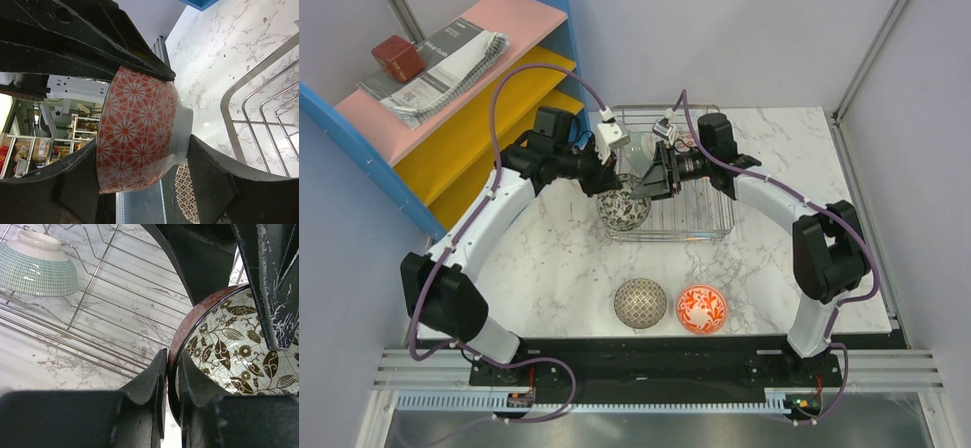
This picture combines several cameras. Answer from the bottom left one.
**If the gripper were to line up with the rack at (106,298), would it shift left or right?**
Left.

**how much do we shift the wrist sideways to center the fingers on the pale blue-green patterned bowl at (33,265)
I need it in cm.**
About 17.0 cm left.

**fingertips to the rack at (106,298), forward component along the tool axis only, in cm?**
Around 19.8 cm forward.

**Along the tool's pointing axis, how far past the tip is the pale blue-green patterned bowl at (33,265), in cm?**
Looks like 14.0 cm.

